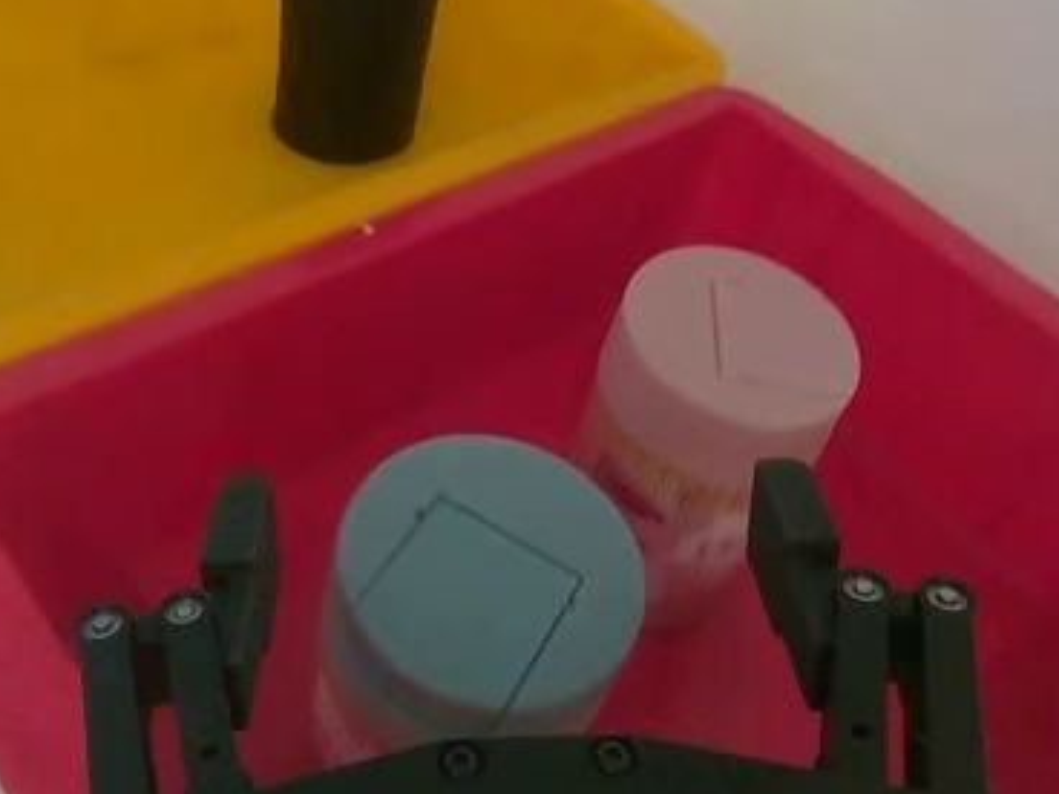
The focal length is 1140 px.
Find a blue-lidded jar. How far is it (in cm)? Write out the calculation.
Location: (484, 608)
Edge pixels: (335, 589), (646, 589)
Size in pixels = 646 - 335 = 311 px
Real size ≈ 4.9 cm
Distance from the camera = focal length * real size / size in pixels = 1140 * 4.9 / 311 = 18.0 cm
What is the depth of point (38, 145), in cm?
35.5
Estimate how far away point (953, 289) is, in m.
0.286
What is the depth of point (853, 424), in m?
0.322
